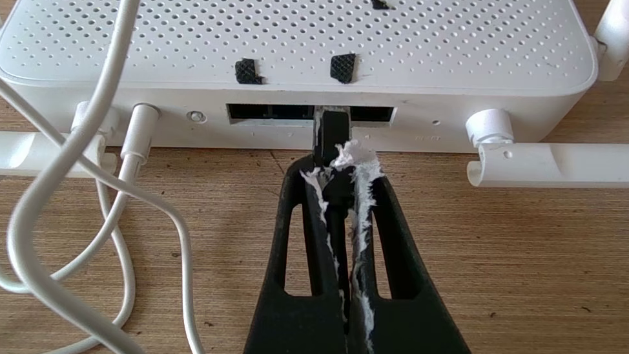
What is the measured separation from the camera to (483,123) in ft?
0.45

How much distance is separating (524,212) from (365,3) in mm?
92

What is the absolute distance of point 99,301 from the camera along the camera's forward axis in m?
0.13

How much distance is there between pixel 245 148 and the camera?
15.4 centimetres

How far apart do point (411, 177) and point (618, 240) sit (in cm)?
7.2

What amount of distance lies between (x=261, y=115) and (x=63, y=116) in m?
0.07

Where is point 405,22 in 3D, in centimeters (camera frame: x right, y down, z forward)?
(3.0, -5.2, 14.4)

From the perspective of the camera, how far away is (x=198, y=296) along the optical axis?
0.430 ft

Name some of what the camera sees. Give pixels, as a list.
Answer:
- ethernet cable (332, 134)

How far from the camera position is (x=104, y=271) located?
0.436 feet

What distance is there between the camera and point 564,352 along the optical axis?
12.9 cm

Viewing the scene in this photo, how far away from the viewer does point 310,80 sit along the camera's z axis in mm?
130

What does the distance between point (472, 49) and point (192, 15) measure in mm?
93

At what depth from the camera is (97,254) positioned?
0.14 meters

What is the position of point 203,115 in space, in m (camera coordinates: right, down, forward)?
(-0.038, -0.020, 0.141)
